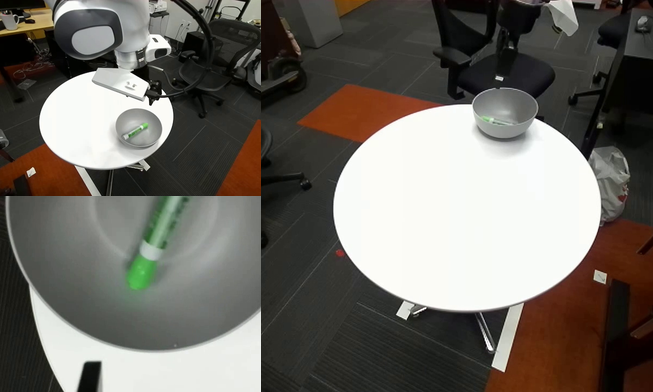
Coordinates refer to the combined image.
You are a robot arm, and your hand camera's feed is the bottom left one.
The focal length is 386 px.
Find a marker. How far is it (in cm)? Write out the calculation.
Pixel: (170, 209)
Edge pixels: (155, 207), (179, 219)
Size in the image = sqrt((179 - 155)^2 + (219 - 207)^2) = 27 px
True size ≈ 1.9 cm
Depth = focal length * true size / size in the image = 386 * 1.9 / 27 = 27.2 cm
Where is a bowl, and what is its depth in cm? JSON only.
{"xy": [240, 269], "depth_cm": 27.3}
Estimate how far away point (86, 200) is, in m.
0.280
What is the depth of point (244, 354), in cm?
35.4
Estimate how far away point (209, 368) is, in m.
0.367
